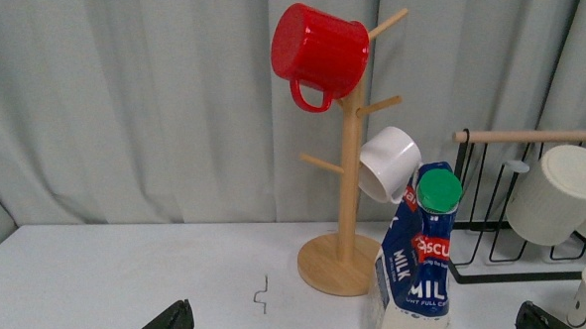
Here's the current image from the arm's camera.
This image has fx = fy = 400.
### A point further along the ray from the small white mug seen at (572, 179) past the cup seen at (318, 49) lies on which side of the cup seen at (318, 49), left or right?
left

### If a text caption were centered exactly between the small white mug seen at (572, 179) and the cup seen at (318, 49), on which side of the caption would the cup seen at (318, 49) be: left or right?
left

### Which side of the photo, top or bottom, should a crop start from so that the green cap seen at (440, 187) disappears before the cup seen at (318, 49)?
bottom

